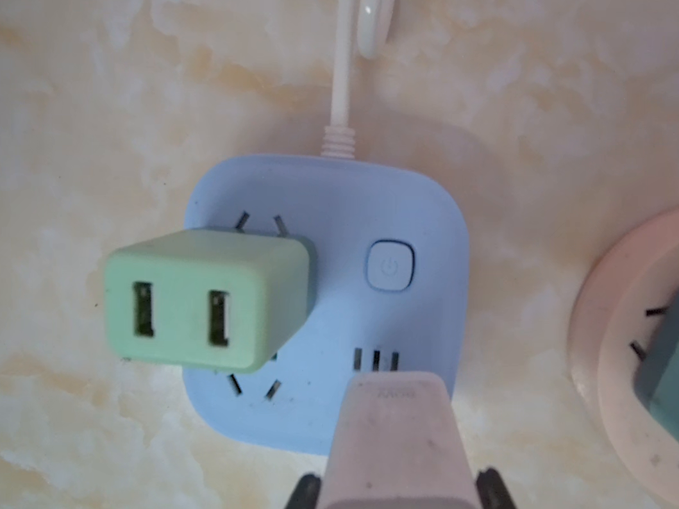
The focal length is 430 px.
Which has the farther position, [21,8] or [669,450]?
[21,8]

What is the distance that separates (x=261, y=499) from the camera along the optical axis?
0.199m

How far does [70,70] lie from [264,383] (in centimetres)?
13.7

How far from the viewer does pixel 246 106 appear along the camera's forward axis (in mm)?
172

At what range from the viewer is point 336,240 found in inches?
5.61

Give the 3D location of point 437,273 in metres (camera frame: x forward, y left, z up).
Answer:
(0.139, -0.033, -0.006)

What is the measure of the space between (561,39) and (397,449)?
14.2 cm

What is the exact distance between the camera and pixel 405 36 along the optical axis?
6.16 inches

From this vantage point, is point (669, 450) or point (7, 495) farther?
point (7, 495)

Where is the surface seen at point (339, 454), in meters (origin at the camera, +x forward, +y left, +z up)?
(0.090, -0.001, -0.039)

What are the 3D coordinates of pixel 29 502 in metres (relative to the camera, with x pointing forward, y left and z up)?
(0.222, 0.142, -0.108)

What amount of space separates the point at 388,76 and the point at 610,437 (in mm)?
144

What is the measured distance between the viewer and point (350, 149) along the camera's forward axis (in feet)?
0.489

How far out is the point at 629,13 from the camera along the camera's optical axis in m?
0.140

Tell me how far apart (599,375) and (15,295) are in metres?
0.236

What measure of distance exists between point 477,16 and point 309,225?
94 millimetres

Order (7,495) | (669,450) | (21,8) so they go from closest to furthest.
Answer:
(669,450)
(21,8)
(7,495)

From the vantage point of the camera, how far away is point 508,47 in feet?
0.491

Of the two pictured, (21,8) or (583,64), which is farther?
(21,8)

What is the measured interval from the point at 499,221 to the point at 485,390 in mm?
66

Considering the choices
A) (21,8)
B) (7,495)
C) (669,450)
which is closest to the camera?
(669,450)

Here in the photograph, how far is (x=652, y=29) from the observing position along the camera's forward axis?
0.457ft

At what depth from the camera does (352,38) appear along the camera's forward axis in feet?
0.509
